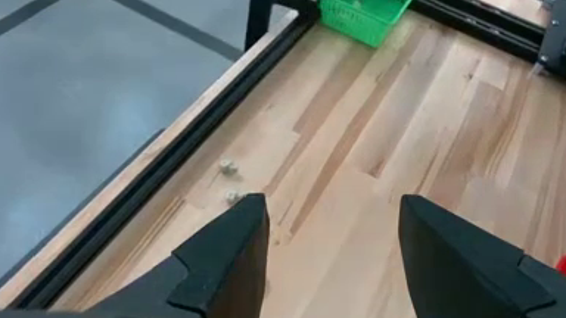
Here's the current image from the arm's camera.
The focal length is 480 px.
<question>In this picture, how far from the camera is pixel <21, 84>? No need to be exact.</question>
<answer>Pixel <21, 84> sits 1626 mm from the camera.</answer>
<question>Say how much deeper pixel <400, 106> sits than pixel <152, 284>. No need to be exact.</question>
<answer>Seen from the camera, pixel <400, 106> lies further off than pixel <152, 284> by about 537 mm.</answer>
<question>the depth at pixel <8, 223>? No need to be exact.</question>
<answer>The z-distance from the camera to pixel <8, 223> is 1325 mm.</answer>
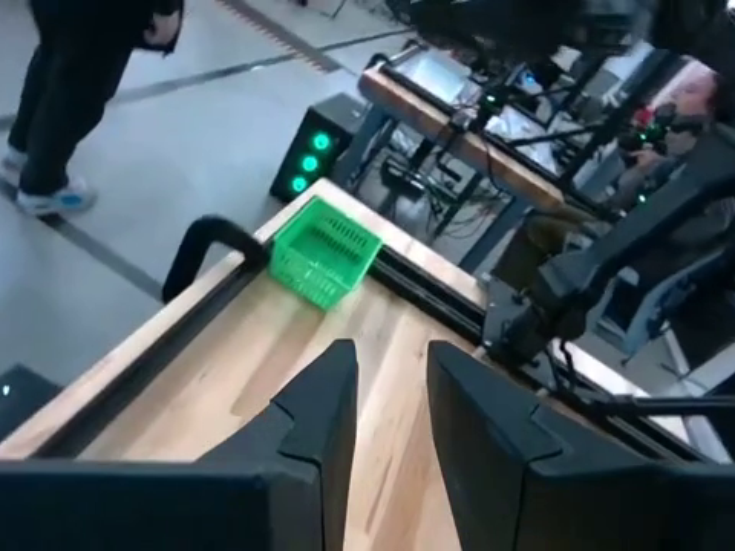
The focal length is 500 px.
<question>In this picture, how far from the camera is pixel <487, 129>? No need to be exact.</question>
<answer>Pixel <487, 129> sits 1756 mm from the camera.</answer>
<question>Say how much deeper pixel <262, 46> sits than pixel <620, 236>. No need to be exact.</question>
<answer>Seen from the camera, pixel <262, 46> lies further off than pixel <620, 236> by about 3450 mm.</answer>
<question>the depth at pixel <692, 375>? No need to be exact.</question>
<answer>The z-distance from the camera to pixel <692, 375> is 3309 mm.</answer>
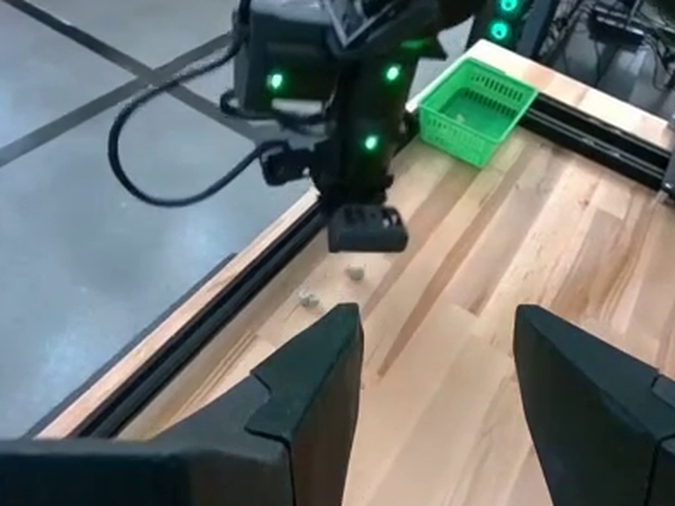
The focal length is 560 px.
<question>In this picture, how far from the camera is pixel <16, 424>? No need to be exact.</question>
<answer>Pixel <16, 424> sits 1263 mm from the camera.</answer>
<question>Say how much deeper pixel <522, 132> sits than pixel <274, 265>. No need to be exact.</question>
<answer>Seen from the camera, pixel <522, 132> lies further off than pixel <274, 265> by about 200 mm.</answer>
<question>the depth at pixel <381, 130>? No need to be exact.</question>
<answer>The z-distance from the camera to pixel <381, 130> is 418 mm.</answer>
